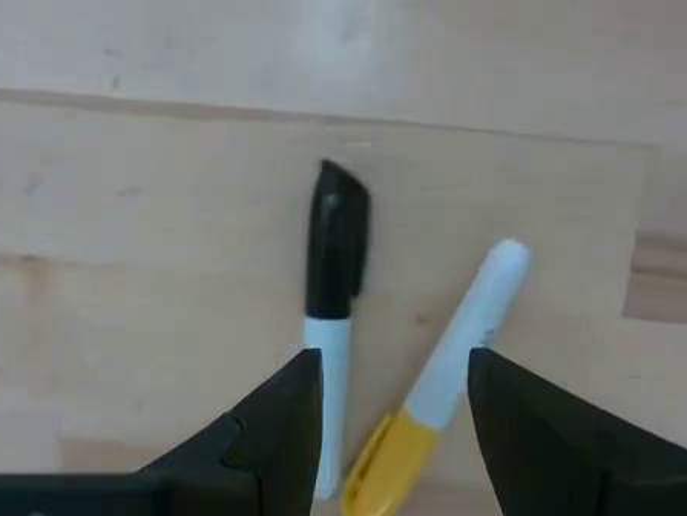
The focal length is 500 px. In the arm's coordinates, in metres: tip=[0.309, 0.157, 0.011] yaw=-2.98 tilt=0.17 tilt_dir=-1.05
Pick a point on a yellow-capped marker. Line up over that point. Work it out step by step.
Yellow-capped marker: at (445, 369)
Going straight down, the gripper lands at: (393, 329)
Gap right in the image ~ 0.013 m
Gap up in the image ~ -0.008 m
Image right, in the arm's axes = (cos(yaw), sin(yaw)) = (cos(-2.98), sin(-2.98)) = (-0.987, -0.161)
Image up, in the arm's axes = (-sin(yaw), cos(yaw)) = (0.161, -0.987)
Move = gap right * image right + gap up * image up = 0.013 * (-0.987, -0.161) + (-0.008) * (0.161, -0.987) = (-0.014, 0.006) m
New position = tip + move = (0.309, 0.157) + (-0.014, 0.006) = (0.295, 0.163) m
Length of the move = sqrt((-0.014)**2 + 0.006**2) = 0.015 m
Lined up to begin with (within 0.02 m)? 0.015 < 0.02, so yes
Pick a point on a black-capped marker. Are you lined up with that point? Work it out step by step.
Black-capped marker: at (330, 307)
Going straight down, the gripper lands at: (393, 329)
Gap right in the image ~ -0.016 m
Gap up in the image ~ 0.008 m
Image right, in the arm's axes = (cos(yaw), sin(yaw)) = (cos(-2.98), sin(-2.98)) = (-0.987, -0.161)
Image up, in the arm's axes = (-sin(yaw), cos(yaw)) = (0.161, -0.987)
Move = gap right * image right + gap up * image up = -0.016 * (-0.987, -0.161) + 0.008 * (0.161, -0.987) = (0.017, -0.005) m
New position = tip + move = (0.309, 0.157) + (0.017, -0.005) = (0.326, 0.152) m
Length of the move = sqrt(0.017**2 + (-0.005)**2) = 0.018 m
Lined up (within 0.02 m)? 0.018 < 0.02, so yes
